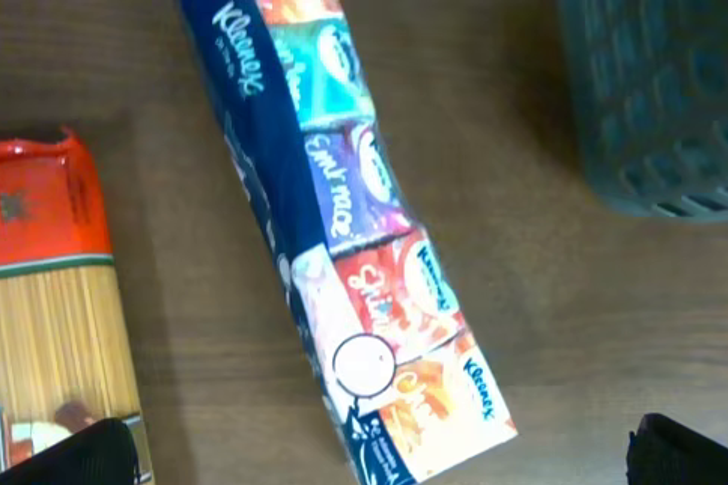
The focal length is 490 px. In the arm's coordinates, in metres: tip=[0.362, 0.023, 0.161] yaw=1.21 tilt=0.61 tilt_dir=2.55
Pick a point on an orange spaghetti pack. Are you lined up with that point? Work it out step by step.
Orange spaghetti pack: pixel (23, 359)
Going straight down, the gripper lands at: (349, 389)
Gap right in the image ≈ -0.142 m
Gap up in the image ≈ 0.011 m
Image right, in the arm's axes = (cos(yaw), sin(yaw)) = (cos(1.21), sin(1.21)) = (0.353, 0.936)
Image up, in the arm's axes = (-sin(yaw), cos(yaw)) = (-0.936, 0.353)
Move = gap right * image right + gap up * image up = -0.142 * (0.353, 0.936) + 0.011 * (-0.936, 0.353) = (-0.060, -0.129) m
Target = tip + move = (0.362, 0.023) + (-0.060, -0.129) = (0.302, -0.106) m
Length of the move = sqrt((-0.060)^2 + (-0.129)^2) = 0.142 m
Lined up (within 0.02 m)? 0.142 >= 0.02, so no
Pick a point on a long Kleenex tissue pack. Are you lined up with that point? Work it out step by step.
Long Kleenex tissue pack: pixel (411, 392)
Going straight down, the gripper lands at: (349, 389)
Gap right in the image ≈ 0.026 m
Gap up in the image ≈ -0.001 m
Image right, in the arm's axes = (cos(yaw), sin(yaw)) = (cos(1.21), sin(1.21)) = (0.353, 0.936)
Image up, in the arm's axes = (-sin(yaw), cos(yaw)) = (-0.936, 0.353)
Move = gap right * image right + gap up * image up = 0.026 * (0.353, 0.936) + (-0.001) * (-0.936, 0.353) = (0.010, 0.024) m
Target = tip + move = (0.362, 0.023) + (0.010, 0.024) = (0.372, 0.047) m
Length of the move = sqrt(0.010^2 + 0.024^2) = 0.026 m
Lined up (within 0.02 m)? 0.026 >= 0.02, so no
